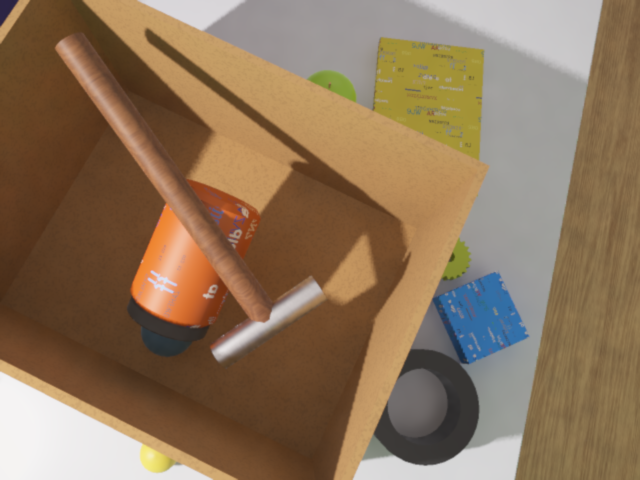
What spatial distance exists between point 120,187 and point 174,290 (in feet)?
0.709

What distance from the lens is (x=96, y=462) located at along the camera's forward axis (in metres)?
0.579

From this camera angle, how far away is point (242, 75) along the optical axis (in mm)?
469

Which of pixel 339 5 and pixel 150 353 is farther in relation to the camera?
pixel 339 5

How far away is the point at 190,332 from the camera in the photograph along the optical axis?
1.639ft

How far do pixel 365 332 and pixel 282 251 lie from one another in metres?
0.133

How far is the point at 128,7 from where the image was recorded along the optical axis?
44.7cm

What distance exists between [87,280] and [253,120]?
263 mm

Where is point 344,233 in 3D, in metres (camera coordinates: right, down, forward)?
(0.029, -0.008, 0.638)

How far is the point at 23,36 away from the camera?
45.2 cm

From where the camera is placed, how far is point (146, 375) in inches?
23.45

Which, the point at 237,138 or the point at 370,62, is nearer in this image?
the point at 237,138

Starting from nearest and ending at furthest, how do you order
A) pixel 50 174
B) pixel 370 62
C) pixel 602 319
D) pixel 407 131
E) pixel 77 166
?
pixel 407 131
pixel 50 174
pixel 77 166
pixel 370 62
pixel 602 319

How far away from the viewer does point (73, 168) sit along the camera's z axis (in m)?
0.620

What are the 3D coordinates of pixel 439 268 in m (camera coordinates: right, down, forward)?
(0.091, 0.022, 0.414)

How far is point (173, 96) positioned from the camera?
603mm

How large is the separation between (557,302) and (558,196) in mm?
731
